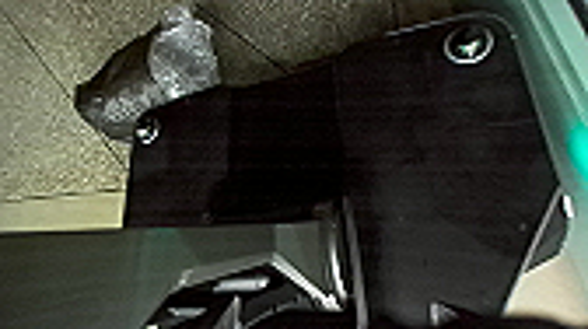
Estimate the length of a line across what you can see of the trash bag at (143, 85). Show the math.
True size: about 35.8 cm
Edges: (96, 123), (211, 32)
Size in pixels = sqrt((211 - 96)^2 + (123 - 32)^2) = 147 px
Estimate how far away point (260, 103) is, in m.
0.543
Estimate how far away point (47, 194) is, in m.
1.120
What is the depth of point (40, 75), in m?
1.217
